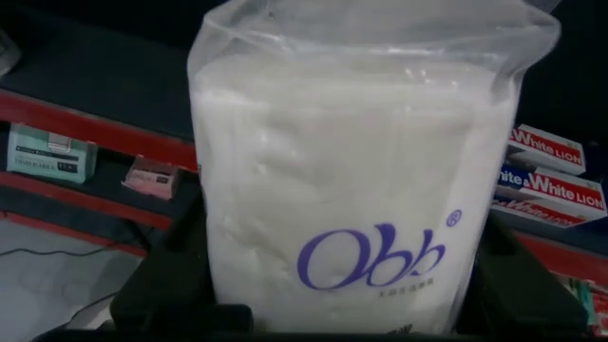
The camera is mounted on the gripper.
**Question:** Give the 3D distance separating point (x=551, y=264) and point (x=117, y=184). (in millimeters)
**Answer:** 850

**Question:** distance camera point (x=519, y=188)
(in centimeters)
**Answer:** 34.3

